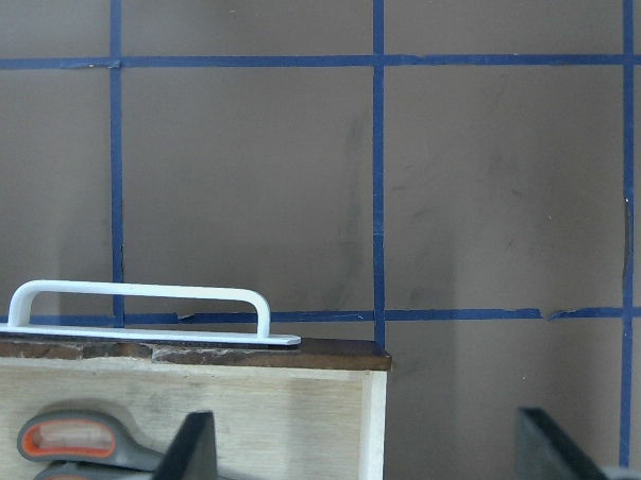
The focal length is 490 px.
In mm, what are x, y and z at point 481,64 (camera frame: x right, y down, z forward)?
(152, -166, 460)

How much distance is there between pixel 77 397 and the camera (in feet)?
1.144

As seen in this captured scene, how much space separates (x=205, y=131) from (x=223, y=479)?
0.297m

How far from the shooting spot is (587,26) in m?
0.459

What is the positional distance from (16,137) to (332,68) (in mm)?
302

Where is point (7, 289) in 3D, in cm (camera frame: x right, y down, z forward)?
(-29.5, 4.7, 46.8)

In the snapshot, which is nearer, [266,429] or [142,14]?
[266,429]

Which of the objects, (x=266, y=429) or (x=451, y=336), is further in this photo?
(x=451, y=336)

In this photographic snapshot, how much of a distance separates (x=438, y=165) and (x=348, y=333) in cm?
18.2

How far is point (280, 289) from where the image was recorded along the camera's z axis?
0.469 meters

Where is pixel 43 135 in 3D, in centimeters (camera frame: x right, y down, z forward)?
(-25.9, -9.8, 46.1)

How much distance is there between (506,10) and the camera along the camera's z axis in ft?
1.504

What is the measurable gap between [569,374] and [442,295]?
14.6 cm

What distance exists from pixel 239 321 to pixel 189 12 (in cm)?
29.4

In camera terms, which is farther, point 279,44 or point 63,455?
point 279,44

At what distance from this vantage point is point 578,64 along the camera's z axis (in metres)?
0.461

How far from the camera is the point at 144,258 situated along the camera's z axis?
1.532 ft

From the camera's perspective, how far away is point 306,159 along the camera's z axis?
1.521 ft

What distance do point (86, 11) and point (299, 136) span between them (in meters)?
0.229

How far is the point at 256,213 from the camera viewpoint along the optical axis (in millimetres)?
466

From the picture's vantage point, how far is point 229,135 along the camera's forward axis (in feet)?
1.517
